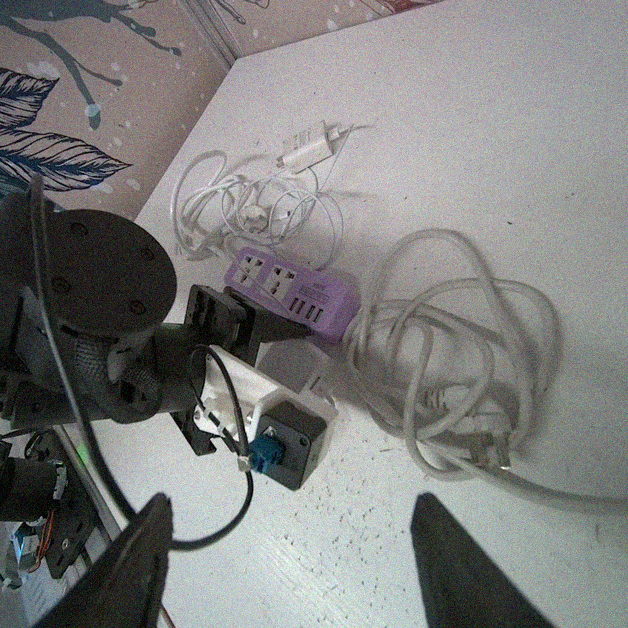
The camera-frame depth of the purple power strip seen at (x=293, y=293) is 13 inches.
